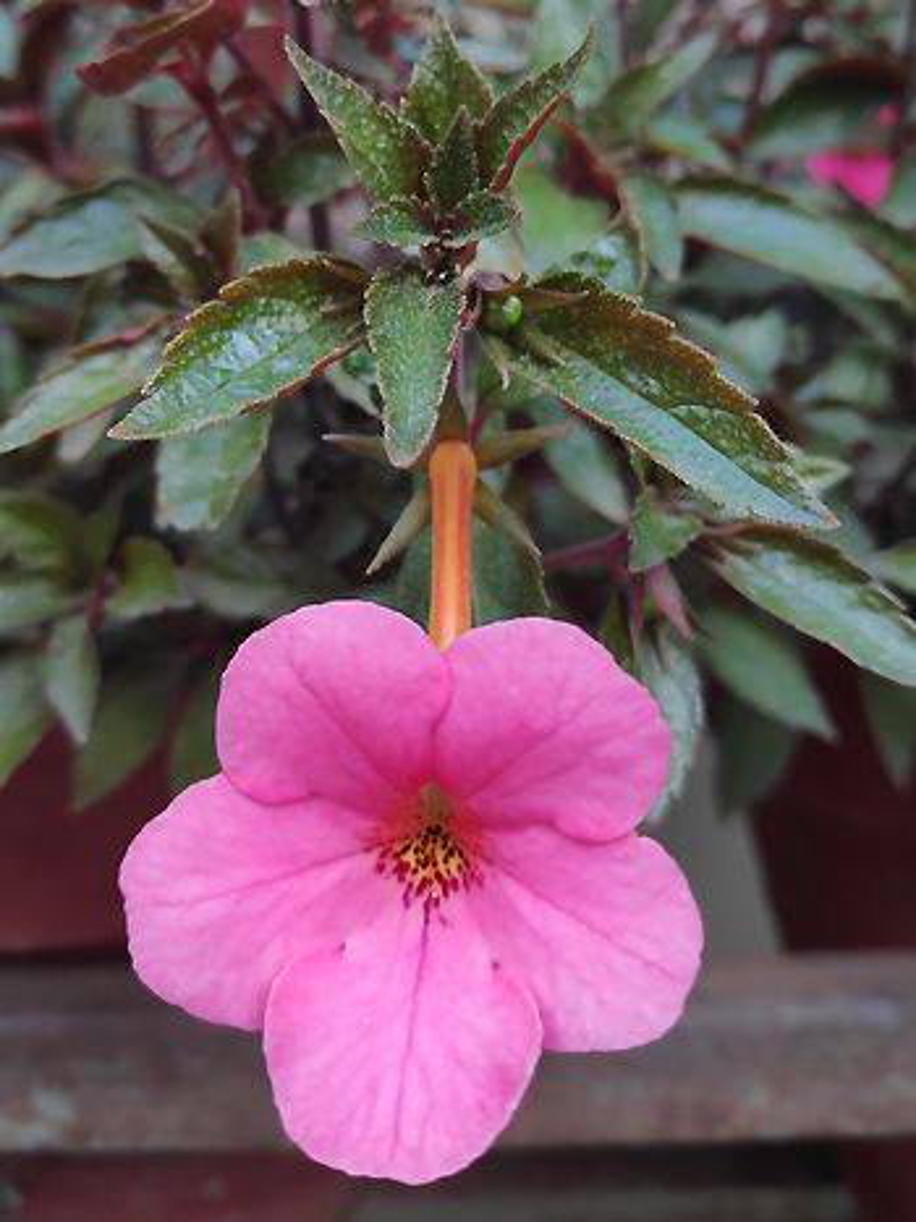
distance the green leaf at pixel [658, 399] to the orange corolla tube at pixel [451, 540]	19 mm
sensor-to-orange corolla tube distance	163 mm
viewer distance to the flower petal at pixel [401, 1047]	153 mm
